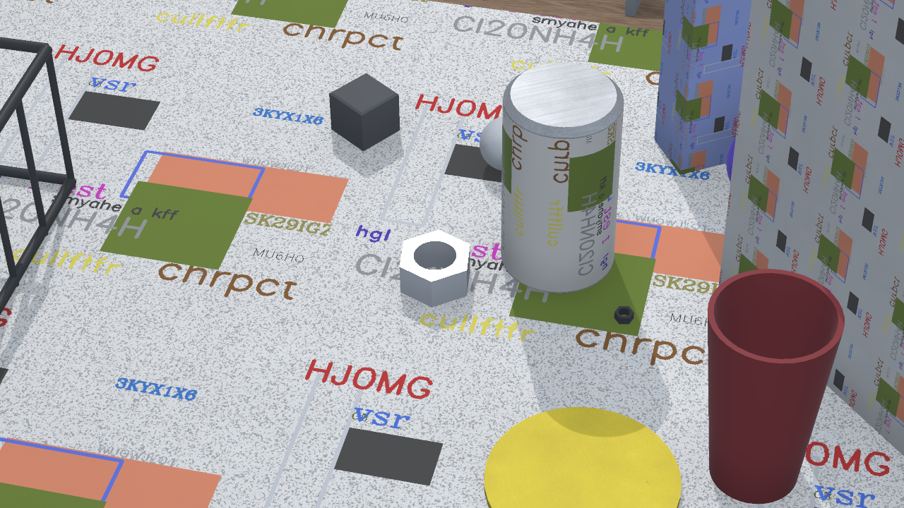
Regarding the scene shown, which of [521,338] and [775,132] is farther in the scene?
[521,338]

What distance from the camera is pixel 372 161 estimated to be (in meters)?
1.20

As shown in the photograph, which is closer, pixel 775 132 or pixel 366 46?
pixel 775 132

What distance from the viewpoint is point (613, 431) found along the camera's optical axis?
1026mm

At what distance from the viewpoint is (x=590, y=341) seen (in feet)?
3.55

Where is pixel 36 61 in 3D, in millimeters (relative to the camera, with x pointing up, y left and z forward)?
(110, 237, 1102)

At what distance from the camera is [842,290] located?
100.6 centimetres

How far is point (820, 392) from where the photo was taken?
94.3 cm

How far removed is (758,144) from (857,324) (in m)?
0.11

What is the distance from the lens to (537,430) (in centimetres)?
102.6

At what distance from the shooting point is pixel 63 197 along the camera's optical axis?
1.17 metres

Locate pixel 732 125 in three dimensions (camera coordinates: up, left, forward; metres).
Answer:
(0.078, -0.171, 1.176)

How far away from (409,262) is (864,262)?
0.863ft

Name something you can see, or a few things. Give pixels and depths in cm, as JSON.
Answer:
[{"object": "block", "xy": [364, 111], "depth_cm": 118.8}]

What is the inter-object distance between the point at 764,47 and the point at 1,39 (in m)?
0.44

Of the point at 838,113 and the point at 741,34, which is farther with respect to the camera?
the point at 741,34

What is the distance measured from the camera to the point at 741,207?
3.480 feet

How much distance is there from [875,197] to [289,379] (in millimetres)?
332
